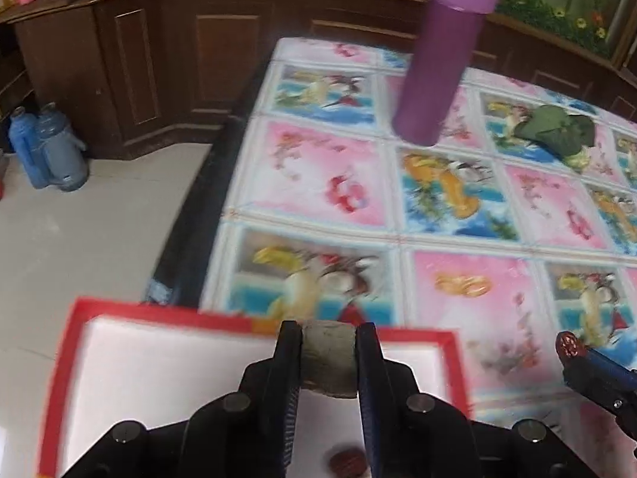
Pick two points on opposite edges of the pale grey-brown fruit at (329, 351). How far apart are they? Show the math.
Actual size ≈ 2.7 cm
Opposite edges: (329, 320), (329, 397)
Apparent size = 397 − 320 = 77 px
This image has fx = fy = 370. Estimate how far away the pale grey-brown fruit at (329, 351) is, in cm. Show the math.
Depth = focal length × actual size / apparent size = 370 × 2.7 / 77 = 13.0 cm
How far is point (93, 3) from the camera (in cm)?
84.0
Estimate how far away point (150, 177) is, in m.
1.360
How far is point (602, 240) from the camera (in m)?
0.364
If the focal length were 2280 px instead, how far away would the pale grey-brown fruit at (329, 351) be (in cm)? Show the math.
Depth = focal length × actual size / apparent size = 2280 × 2.7 / 77 = 79.9 cm
